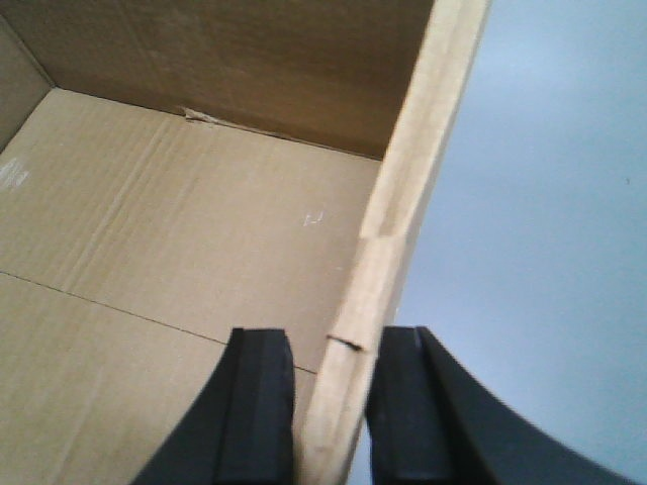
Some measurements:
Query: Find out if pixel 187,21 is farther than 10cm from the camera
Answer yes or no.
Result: yes
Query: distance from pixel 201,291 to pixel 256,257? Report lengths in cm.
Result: 3.9cm
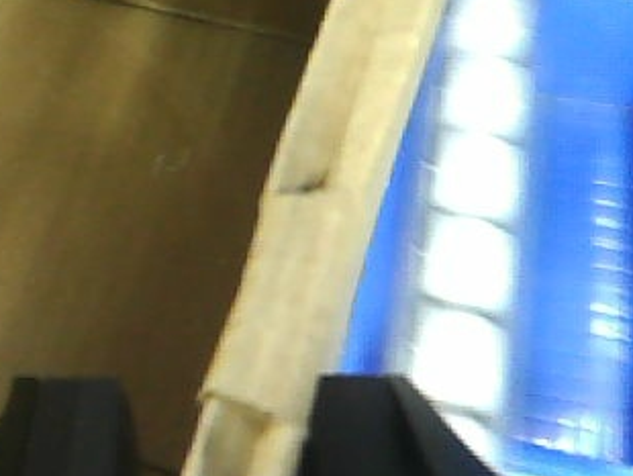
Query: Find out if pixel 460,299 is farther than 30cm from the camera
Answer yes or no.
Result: yes
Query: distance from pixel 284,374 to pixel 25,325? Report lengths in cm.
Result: 19.6cm
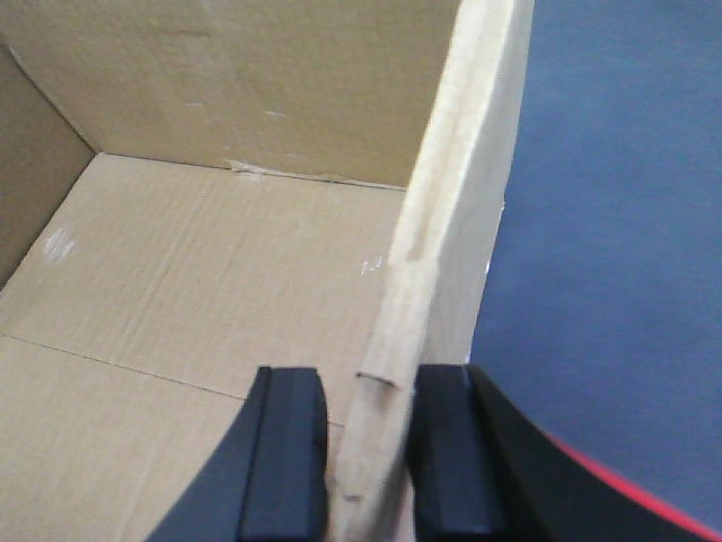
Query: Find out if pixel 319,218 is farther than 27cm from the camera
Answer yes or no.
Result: yes
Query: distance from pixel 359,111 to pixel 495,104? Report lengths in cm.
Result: 18.5cm
